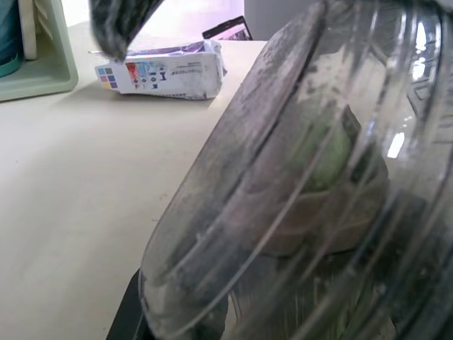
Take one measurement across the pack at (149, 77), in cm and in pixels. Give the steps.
Physical size ~ 13.4 cm
Edge pixels: (103, 85), (223, 67)
Size in pixels = sqrt((223 - 103)**2 + (85 - 67)**2) = 121 px
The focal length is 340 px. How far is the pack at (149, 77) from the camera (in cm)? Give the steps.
Depth = focal length * physical size / size in pixels = 340 * 13.4 / 121 = 37.7 cm
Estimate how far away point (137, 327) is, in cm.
6.3
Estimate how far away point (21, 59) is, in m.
0.444
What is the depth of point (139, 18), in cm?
6.4
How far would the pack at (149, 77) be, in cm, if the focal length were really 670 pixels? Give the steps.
Depth = focal length * physical size / size in pixels = 670 * 13.4 / 121 = 74.2 cm
